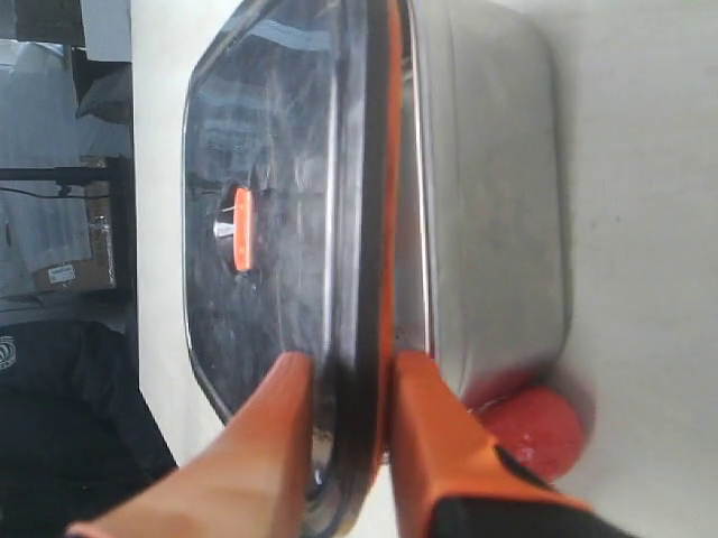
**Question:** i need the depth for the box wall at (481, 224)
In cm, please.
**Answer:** 15.4 cm

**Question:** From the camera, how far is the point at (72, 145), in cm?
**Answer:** 225.5 cm

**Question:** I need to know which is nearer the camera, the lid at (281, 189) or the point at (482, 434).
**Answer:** The point at (482, 434)

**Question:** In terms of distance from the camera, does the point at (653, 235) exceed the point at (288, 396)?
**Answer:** Yes

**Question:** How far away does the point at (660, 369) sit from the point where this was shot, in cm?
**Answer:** 14.7 cm

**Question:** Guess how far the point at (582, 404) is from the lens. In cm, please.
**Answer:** 16.8 cm

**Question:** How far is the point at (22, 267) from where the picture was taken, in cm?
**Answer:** 217.5 cm

